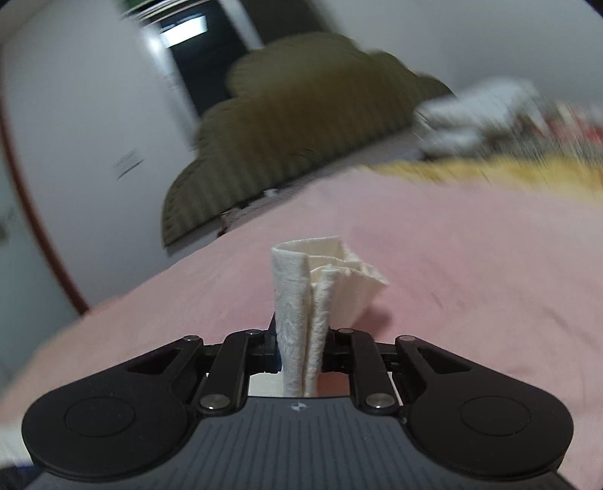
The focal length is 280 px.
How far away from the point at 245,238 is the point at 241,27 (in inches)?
56.55

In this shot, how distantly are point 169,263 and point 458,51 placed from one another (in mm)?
2342

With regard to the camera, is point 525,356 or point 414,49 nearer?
point 525,356

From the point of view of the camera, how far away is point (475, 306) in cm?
19.4

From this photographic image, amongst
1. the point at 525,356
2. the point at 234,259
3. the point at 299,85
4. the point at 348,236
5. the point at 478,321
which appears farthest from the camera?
the point at 299,85

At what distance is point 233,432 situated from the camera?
0.05 m

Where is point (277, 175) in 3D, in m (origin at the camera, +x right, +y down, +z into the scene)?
(-0.120, -0.422, 1.471)

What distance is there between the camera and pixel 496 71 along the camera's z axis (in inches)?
45.48

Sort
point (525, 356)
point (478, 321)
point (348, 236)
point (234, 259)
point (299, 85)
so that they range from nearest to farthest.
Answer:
1. point (525, 356)
2. point (478, 321)
3. point (348, 236)
4. point (234, 259)
5. point (299, 85)

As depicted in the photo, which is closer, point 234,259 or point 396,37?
point 234,259

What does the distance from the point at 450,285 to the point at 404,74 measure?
1.71 metres

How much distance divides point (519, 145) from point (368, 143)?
110.8cm

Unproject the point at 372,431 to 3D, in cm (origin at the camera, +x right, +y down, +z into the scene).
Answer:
(1.5, 3.6, 4.8)

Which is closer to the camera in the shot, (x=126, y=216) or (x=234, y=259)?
(x=234, y=259)

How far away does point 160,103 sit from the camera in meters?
1.28

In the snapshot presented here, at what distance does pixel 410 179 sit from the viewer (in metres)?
0.52

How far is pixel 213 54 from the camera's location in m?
1.29

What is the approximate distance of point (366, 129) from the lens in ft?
4.86

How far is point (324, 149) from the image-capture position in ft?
4.86

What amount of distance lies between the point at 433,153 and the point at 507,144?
23.0cm

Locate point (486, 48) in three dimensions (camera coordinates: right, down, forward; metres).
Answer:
(1.170, -1.284, 1.105)

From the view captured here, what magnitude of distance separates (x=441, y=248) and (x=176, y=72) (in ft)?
5.52

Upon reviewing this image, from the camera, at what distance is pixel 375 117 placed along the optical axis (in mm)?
1466
